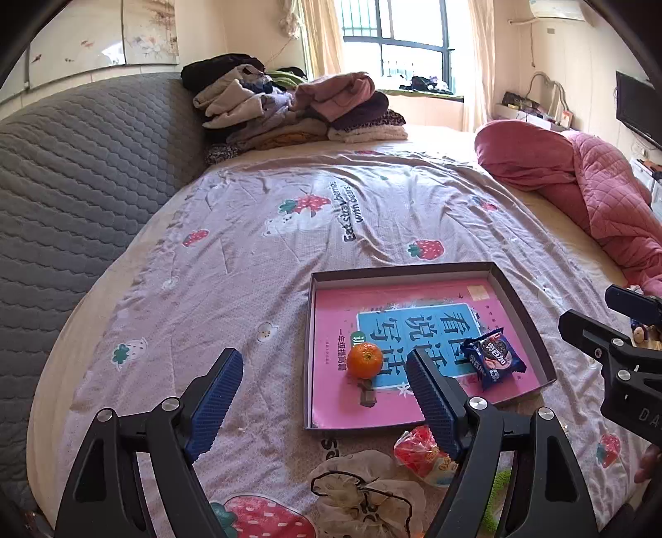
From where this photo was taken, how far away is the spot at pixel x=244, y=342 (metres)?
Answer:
From the viewpoint of this photo, the spot at pixel x=244, y=342 is 0.315 m away.
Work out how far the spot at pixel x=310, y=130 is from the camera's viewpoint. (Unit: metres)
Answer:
Looking through the camera, the spot at pixel x=310, y=130 is about 1.034 m away.
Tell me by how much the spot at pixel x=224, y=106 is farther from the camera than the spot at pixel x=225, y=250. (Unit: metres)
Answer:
Taking the spot at pixel x=225, y=250 as the reference, the spot at pixel x=224, y=106 is farther away by 0.429 m.
